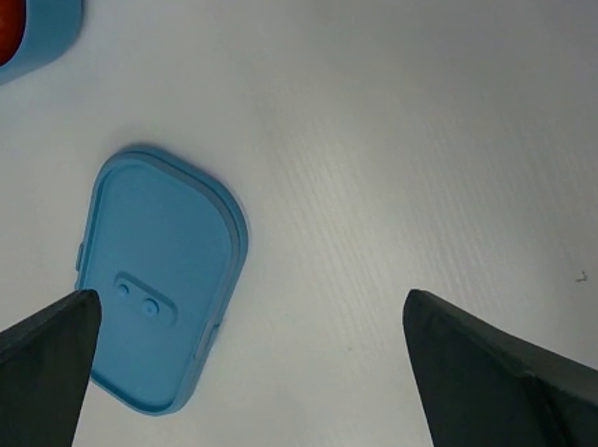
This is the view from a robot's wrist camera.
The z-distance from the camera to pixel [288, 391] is thirty-two centimetres.
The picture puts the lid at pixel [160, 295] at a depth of thirty-two centimetres.
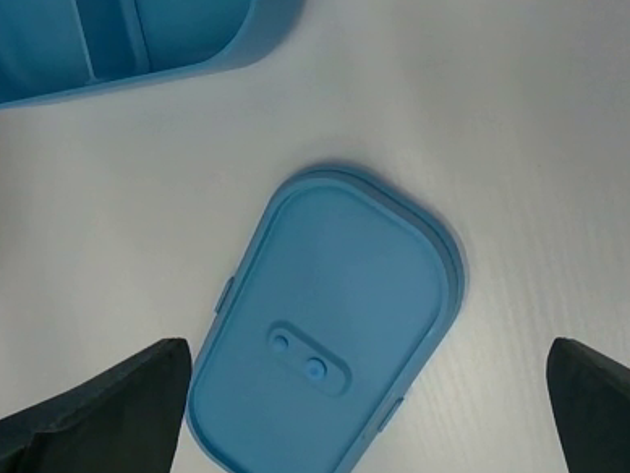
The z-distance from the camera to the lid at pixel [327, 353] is thirty centimetres.
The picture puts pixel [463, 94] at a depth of twenty-five centimetres.
